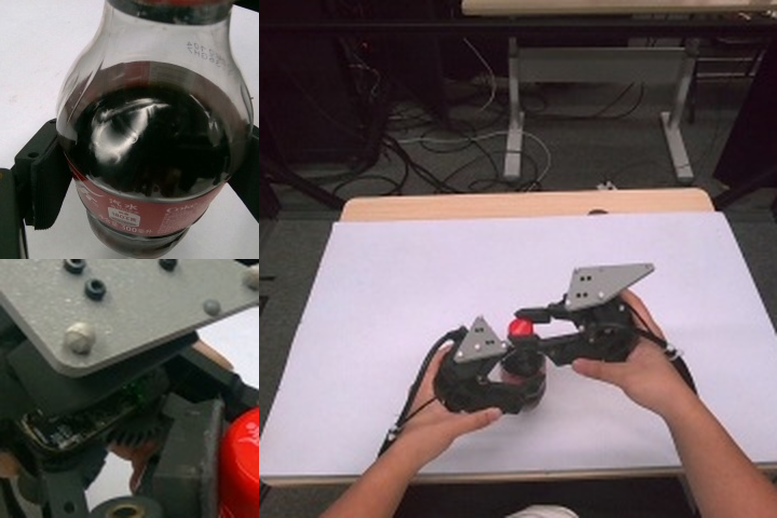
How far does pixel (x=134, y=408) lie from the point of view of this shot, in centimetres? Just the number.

15.4

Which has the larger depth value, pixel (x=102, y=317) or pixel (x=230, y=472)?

pixel (x=102, y=317)

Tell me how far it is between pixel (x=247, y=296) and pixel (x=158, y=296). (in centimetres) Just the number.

2.5

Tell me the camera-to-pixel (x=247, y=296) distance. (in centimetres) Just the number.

11.7

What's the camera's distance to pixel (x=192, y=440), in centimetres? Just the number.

8.2

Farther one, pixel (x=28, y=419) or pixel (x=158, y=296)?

pixel (x=28, y=419)

